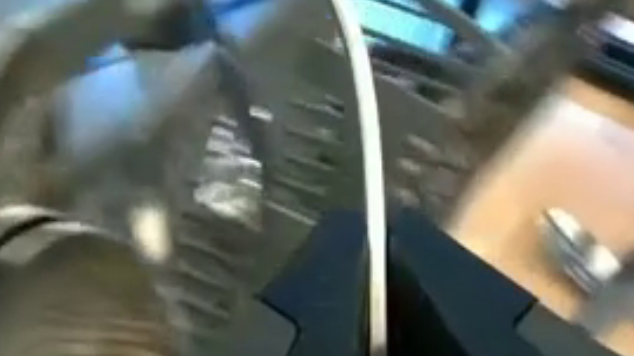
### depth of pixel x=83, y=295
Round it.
14 cm

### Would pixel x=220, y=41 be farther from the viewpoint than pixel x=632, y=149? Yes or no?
no

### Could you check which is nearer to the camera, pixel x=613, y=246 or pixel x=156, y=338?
pixel x=156, y=338

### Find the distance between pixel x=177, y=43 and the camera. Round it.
21 cm

